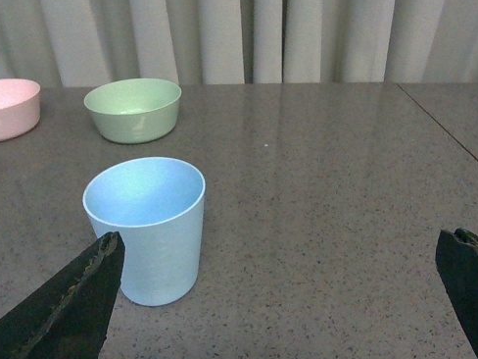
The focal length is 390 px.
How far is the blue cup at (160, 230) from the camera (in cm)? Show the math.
True span ≈ 10.0 cm
Opposite edges: (130, 161), (187, 291)
Span in the image = √((187 − 130)² + (291 − 161)²) = 142 px
Depth = focal length × true span / span in the image = 390 × 10.0 / 142 = 27.5 cm
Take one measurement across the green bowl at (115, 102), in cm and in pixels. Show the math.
True span ≈ 10.1 cm
Opposite edges: (91, 114), (178, 107)
Span in the image = √((178 − 91)² + (114 − 107)²) = 87 px
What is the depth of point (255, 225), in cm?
34.4
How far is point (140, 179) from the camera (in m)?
0.284
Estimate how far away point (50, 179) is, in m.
0.408
